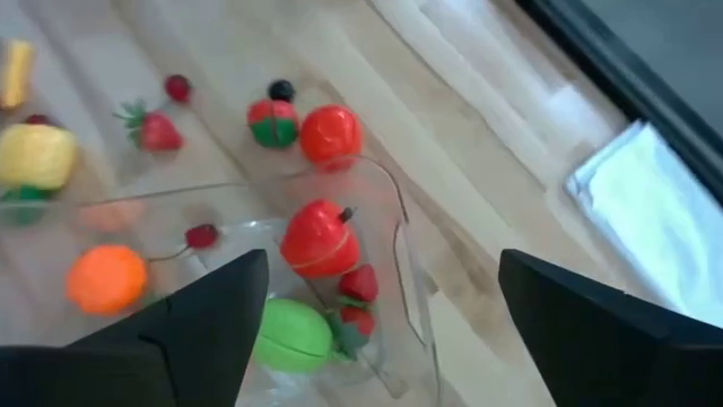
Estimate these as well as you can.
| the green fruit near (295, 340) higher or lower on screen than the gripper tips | lower |
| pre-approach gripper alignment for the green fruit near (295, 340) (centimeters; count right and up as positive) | -6, -13 |
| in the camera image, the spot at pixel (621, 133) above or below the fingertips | above |
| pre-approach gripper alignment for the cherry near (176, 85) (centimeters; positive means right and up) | -17, 4 |
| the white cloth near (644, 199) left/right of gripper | right |
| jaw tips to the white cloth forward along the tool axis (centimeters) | 23 |
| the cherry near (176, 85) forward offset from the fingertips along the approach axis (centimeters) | 24 |
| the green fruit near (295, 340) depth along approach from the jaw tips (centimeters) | 11 |
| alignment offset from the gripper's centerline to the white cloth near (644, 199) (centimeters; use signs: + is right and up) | 26, -6 |
